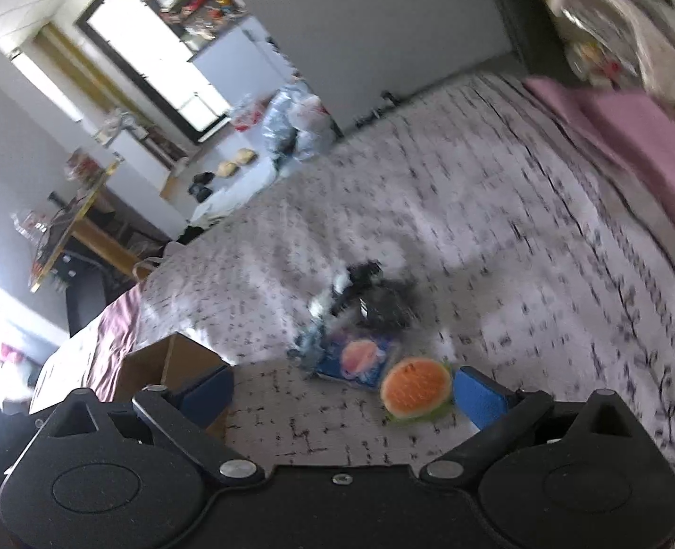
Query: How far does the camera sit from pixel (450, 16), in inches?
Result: I'd say 42.4 in.
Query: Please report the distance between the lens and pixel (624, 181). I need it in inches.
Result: That's 9.8 in.
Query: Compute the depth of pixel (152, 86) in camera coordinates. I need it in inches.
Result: Estimated at 98.3 in.
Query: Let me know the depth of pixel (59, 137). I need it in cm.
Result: Its depth is about 123.4 cm.
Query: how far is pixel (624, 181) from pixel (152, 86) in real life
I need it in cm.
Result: Best guess: 336.7 cm.
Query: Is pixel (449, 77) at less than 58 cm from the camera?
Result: no
